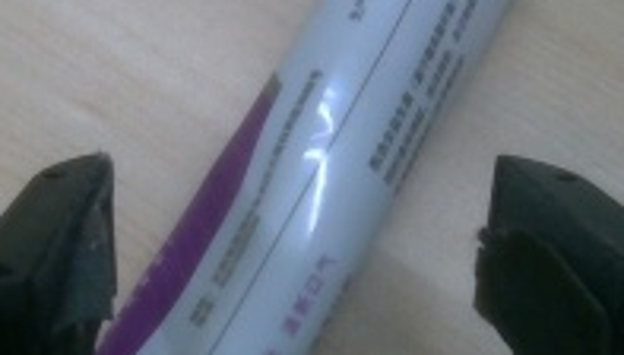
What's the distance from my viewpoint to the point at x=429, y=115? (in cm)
13.7 cm
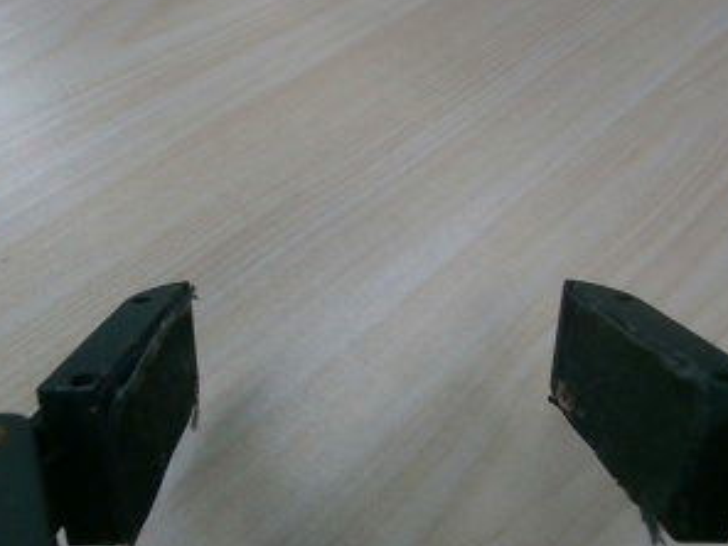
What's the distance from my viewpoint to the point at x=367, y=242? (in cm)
14.0 cm
